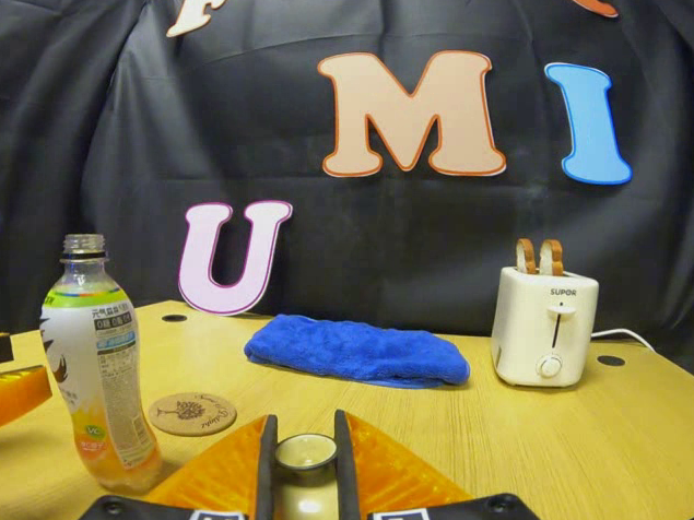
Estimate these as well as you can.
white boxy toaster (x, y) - [544, 325]
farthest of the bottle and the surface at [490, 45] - The surface at [490, 45].
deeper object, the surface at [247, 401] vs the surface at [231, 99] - The surface at [231, 99].
